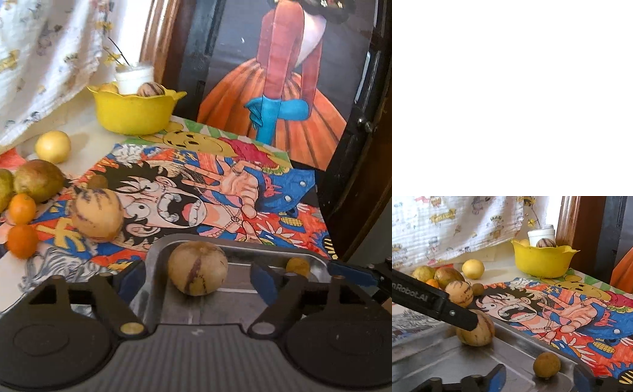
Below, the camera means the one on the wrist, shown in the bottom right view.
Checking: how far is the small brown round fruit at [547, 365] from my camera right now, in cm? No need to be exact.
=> Maybe 17cm.
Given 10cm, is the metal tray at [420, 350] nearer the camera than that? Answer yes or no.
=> No.
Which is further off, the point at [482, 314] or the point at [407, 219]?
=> The point at [407, 219] is further away.
